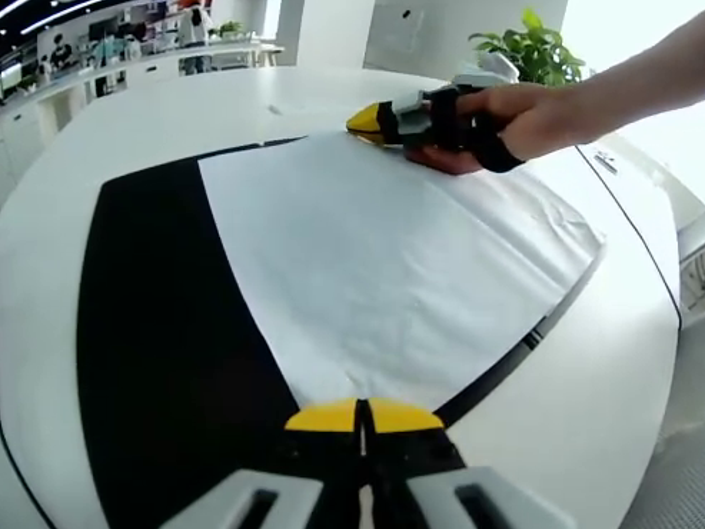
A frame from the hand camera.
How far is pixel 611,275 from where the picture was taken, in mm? Somewhere near 227 millimetres.
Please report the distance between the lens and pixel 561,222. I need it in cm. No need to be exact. That's 26 centimetres.
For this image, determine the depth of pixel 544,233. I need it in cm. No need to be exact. The depth is 24 centimetres.
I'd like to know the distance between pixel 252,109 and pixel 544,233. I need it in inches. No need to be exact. Best guess: 17 inches.
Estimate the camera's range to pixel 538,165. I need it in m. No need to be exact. It's roughly 0.43 metres from the lens.
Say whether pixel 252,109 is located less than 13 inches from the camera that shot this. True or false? False
